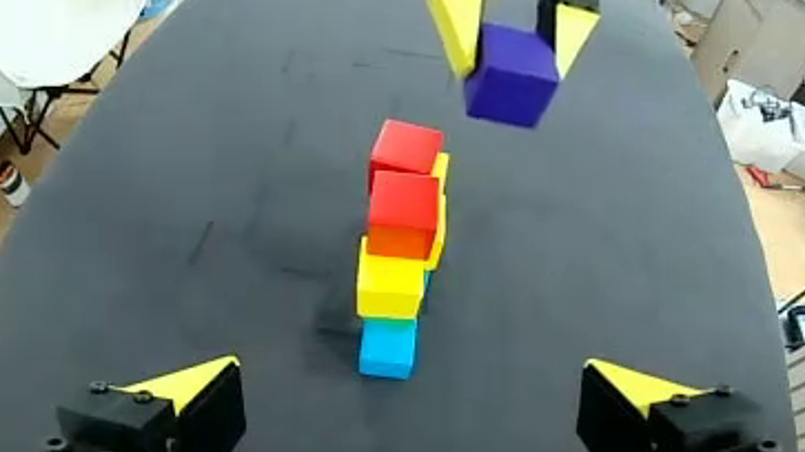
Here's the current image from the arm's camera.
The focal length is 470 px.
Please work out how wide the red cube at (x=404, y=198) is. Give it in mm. 30 mm.
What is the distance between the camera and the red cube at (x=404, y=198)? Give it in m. 0.212 m.
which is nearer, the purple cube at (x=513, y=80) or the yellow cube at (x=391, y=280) The purple cube.
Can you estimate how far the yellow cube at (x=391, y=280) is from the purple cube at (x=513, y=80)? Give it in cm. 10.6 cm.
